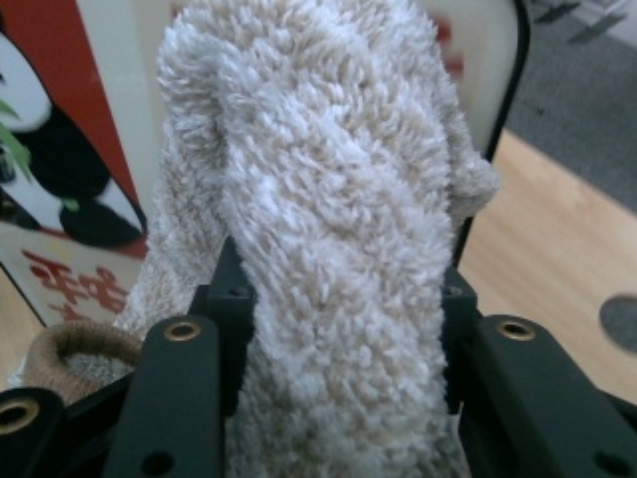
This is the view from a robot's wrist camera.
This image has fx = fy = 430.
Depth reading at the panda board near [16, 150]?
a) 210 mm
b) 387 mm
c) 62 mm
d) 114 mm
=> a)
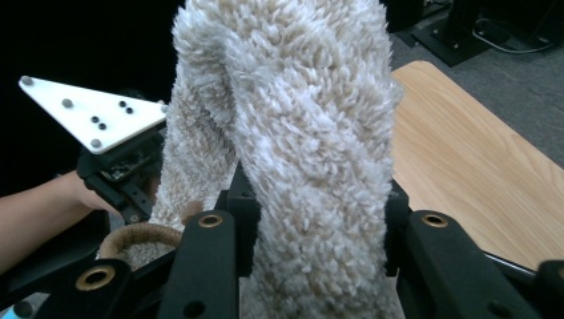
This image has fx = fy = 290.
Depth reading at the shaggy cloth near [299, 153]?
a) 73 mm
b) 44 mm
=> a)
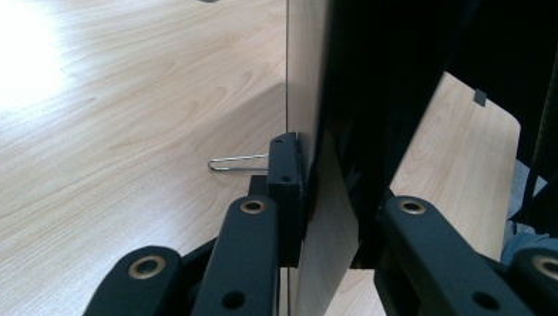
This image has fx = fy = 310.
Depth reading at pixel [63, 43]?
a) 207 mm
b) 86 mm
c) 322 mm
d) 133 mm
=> c)
